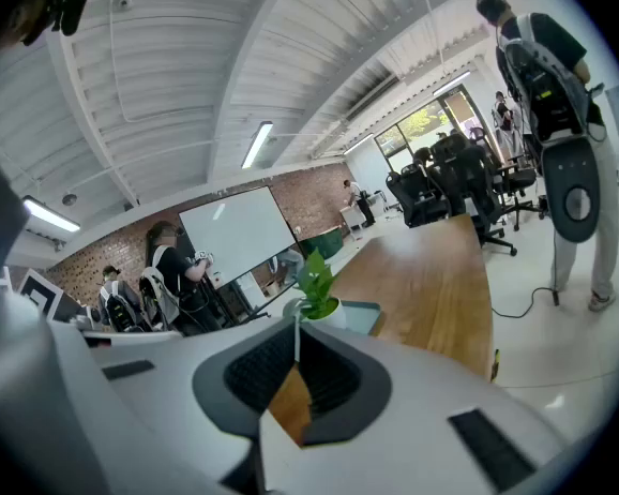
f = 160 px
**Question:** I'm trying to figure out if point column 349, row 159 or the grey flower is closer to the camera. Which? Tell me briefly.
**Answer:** I can't find the grey flower in this picture.

**Question:** Find the depth of point column 248, row 123. Tell me briefly.
**Answer:** Estimated at 222 centimeters.

**Question:** Give the pixel coordinates of the flower.
**Answer:** column 315, row 284

